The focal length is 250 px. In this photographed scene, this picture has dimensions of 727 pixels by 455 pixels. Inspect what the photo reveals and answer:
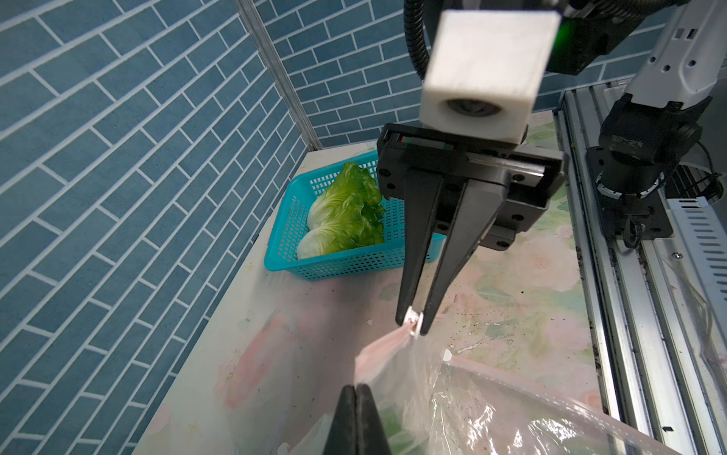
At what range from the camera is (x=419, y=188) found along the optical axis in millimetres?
138

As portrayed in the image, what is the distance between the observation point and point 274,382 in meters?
0.449

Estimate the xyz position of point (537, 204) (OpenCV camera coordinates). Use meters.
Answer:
(0.096, -0.019, 0.134)

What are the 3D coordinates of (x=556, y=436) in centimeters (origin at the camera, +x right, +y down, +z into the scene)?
(22.9, 20.4, 28.8)

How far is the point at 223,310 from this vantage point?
1.946 feet

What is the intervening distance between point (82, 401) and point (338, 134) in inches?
32.76

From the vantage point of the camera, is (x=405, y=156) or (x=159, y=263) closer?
(x=405, y=156)

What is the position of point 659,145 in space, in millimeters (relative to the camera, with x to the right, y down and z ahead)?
(391, -119, 328)

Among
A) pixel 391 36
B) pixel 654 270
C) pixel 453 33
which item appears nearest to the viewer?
pixel 453 33

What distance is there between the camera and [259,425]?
41.5 cm

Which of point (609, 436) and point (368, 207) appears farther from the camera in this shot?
point (368, 207)

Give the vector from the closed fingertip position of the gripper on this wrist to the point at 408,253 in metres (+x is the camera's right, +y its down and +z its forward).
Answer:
(0.028, -0.045, 0.039)

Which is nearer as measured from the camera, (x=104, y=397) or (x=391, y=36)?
(x=104, y=397)

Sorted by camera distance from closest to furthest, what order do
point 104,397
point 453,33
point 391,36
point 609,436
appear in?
1. point 453,33
2. point 609,436
3. point 104,397
4. point 391,36

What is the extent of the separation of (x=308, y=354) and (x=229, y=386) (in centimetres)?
16.5

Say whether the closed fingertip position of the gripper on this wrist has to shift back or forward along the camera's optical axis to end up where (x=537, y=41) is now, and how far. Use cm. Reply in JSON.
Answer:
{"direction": "back", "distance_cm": 3.2}

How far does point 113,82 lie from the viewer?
17.39 inches

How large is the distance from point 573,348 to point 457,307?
0.482 feet

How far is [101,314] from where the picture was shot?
17.12 inches

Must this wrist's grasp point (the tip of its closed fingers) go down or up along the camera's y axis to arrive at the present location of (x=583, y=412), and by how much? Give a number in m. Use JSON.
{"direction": "down", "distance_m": 0.130}

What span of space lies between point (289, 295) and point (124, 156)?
0.383 m

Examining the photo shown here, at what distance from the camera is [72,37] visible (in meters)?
0.399

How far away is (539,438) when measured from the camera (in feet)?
0.960

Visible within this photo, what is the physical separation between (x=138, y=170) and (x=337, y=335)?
468 millimetres

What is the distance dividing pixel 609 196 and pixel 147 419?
919mm

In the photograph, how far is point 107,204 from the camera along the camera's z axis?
0.439 metres

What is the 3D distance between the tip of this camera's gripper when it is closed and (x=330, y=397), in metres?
0.353
